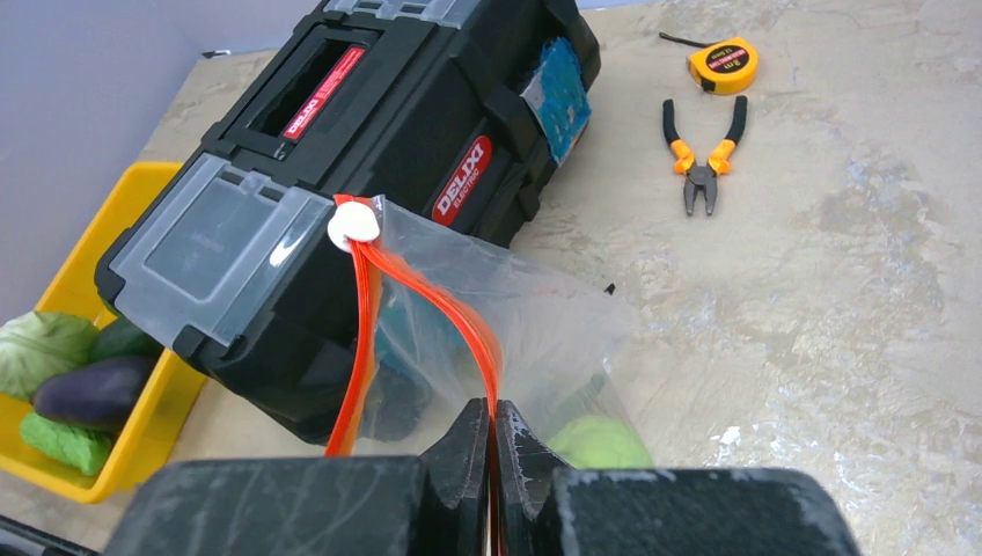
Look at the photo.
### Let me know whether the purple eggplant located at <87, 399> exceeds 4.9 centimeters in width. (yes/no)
yes

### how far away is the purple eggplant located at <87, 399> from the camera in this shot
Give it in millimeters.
Depth: 475 millimeters.

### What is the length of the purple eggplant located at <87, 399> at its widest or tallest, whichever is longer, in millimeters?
92 millimeters.

